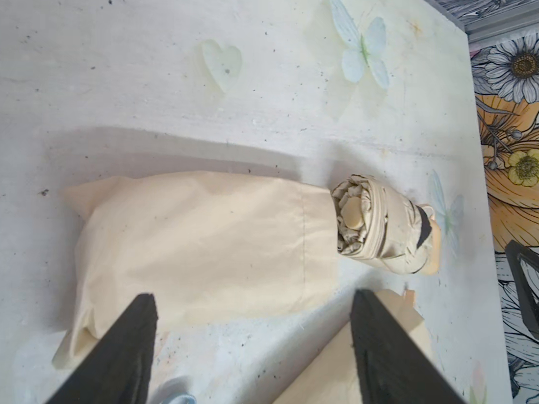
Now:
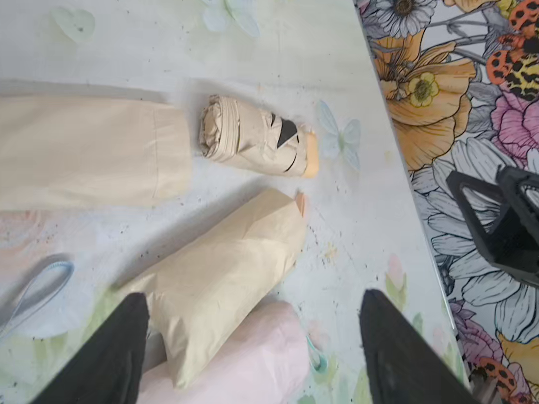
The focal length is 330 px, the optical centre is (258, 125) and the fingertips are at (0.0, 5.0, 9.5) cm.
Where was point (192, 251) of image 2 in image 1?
[326, 391]
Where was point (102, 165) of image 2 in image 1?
[248, 273]
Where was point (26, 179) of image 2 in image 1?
[169, 295]
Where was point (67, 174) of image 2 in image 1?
[212, 286]
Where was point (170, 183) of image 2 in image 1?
[314, 295]
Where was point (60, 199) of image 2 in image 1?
[200, 322]
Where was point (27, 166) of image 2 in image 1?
[173, 280]
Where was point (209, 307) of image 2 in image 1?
out of view
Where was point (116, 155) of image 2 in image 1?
[263, 259]
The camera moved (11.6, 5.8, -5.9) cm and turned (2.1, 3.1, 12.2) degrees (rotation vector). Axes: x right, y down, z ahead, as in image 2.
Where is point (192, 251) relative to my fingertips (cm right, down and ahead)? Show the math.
Match in image 1: (326, 391)
Lens distortion: small
With the camera's turn undone = (326, 391) rotated by (-2.1, -3.1, -12.2) degrees = (366, 388)
Disparity in x = 366 - 192 = 174 px
Pixels from centre = 366 - 258 = 108 px
Depth = (focal length * move right - pixels from centre * move ahead) / disparity = (330 * 11.6 - 108 * (-5.9)) / 174 = (3828 - (-637.2)) / 174 = 4465.2 / 174 = 25.7 cm
Right of the camera ~ -5.1 cm
Down from the camera ~ 9.1 cm
From the fingertips = (right, down, depth) - fingertips = (-5.1, 9.1, 25.7) - (0.0, 5.0, 9.5) = (-5.1, 4.1, 16.2) cm
Between the fingers? no
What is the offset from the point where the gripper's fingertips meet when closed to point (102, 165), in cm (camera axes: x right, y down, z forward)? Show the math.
Match in image 1: (248, 273)
Lens distortion: small
With the camera's turn undone = (248, 273) rotated by (-2.1, -3.1, -12.2) degrees = (263, 288)
Disparity in x = 263 - 102 = 161 px
Pixels from centre = 263 - 258 = 5 px
Depth = (focal length * move right - pixels from centre * move ahead) / disparity = (330 * 11.6 - 5 * (-5.9)) / 161 = (3828 - (-29.5)) / 161 = 3857.5 / 161 = 24.0 cm
Right of the camera ~ -11.3 cm
Down from the camera ~ 2.7 cm
From the fingertips = (right, down, depth) - fingertips = (-11.3, 2.7, 24.0) - (0.0, 5.0, 9.5) = (-11.3, -2.3, 14.5) cm
Between the fingers? no
